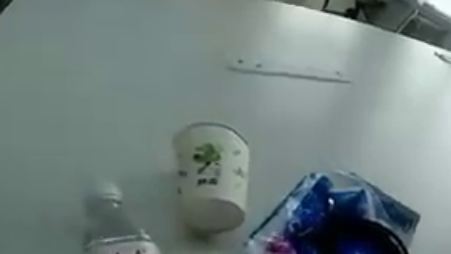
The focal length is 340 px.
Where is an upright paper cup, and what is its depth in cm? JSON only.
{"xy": [211, 173], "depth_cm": 26.0}
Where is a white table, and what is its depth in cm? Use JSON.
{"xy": [101, 72], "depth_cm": 44.5}
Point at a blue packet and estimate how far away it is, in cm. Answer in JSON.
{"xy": [327, 245], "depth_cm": 26.4}
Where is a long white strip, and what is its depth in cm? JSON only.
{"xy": [289, 72], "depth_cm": 61.4}
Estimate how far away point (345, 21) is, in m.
1.242
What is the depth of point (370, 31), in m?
1.252
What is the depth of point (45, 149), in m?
0.299
